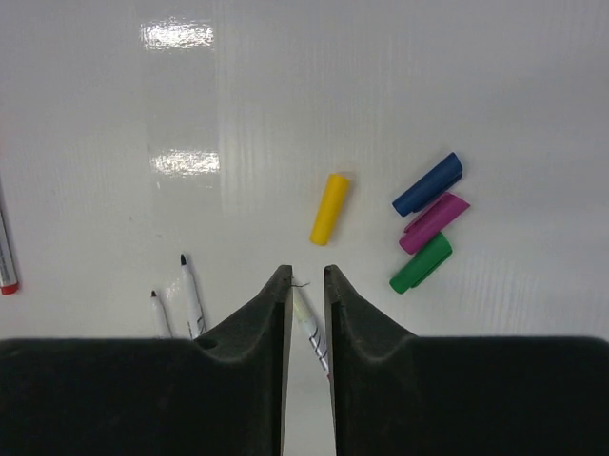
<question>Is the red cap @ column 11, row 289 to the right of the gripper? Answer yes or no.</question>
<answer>No.</answer>
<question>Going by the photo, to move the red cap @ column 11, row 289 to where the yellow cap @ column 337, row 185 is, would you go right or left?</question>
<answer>Right.</answer>
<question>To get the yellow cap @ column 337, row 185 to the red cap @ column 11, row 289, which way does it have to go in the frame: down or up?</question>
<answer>Down.</answer>
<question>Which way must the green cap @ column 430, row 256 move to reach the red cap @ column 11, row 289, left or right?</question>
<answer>Left.</answer>
